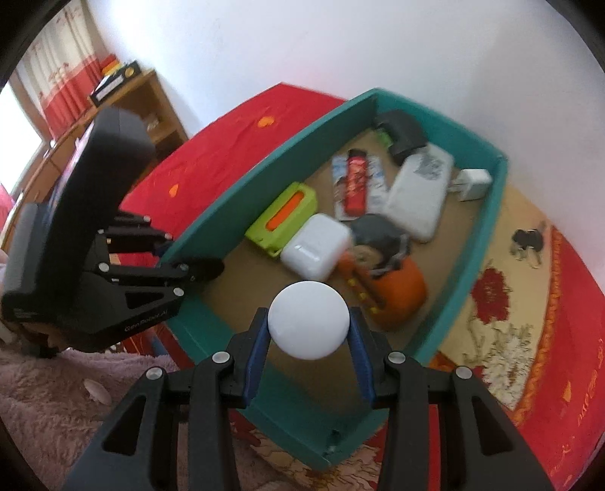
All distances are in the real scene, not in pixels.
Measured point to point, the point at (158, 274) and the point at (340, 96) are 13.4 in apart.
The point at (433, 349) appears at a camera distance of 4.2 in.
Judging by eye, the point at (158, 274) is 4.8 in from the camera.
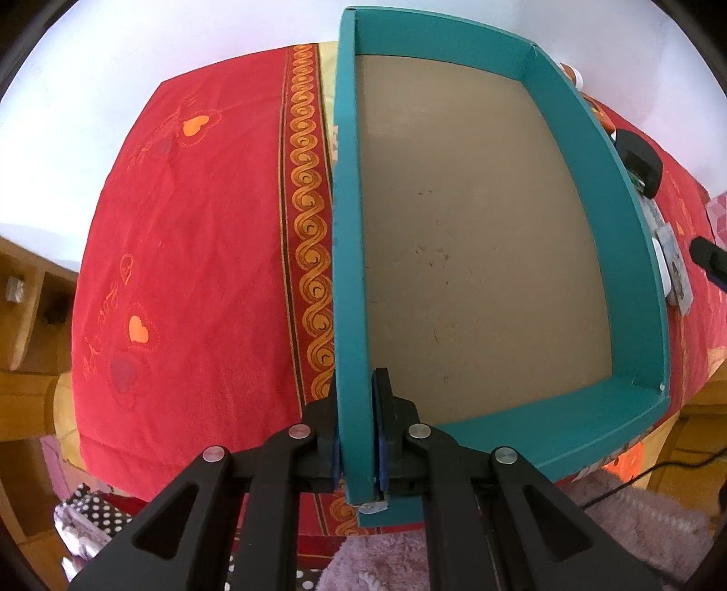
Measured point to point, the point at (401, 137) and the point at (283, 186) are 3.2 in apart.
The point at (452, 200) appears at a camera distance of 5.9 in.
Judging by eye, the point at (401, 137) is 6.2 in from the camera.
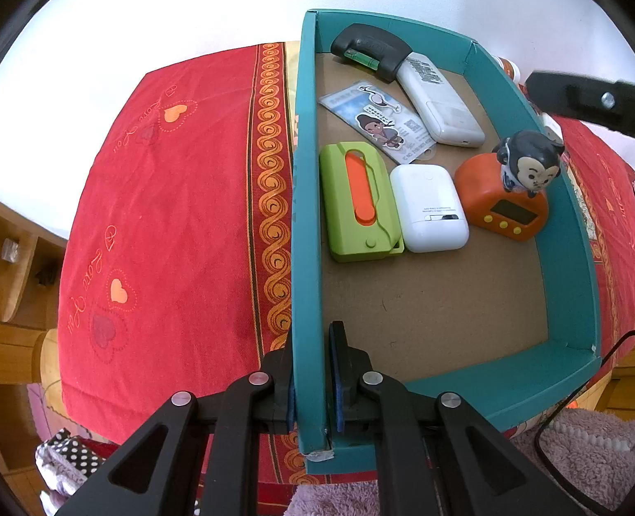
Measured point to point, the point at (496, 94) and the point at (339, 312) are 9.7 in apart.
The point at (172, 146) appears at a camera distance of 6.5 in.
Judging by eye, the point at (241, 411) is 2.4 in from the camera.
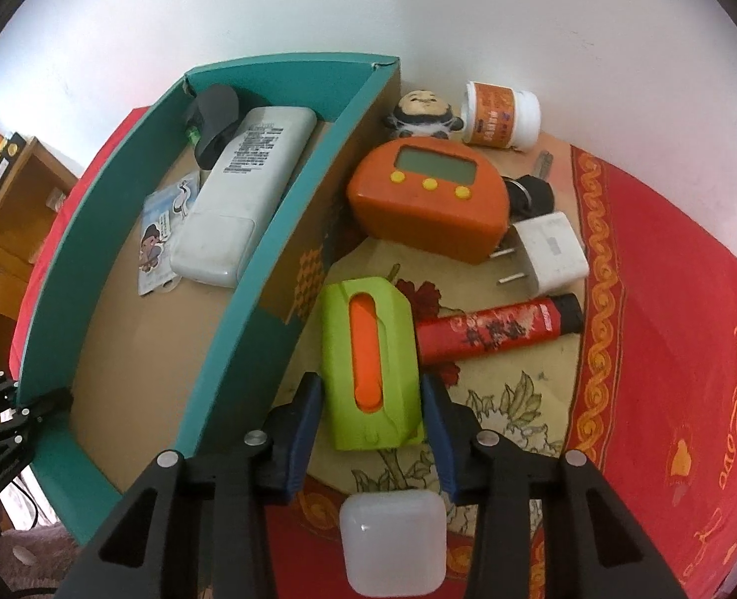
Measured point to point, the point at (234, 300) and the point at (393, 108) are 5.2 in apart.
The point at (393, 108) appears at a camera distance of 5.8 in.
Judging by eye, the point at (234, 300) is 3.7 in from the camera.
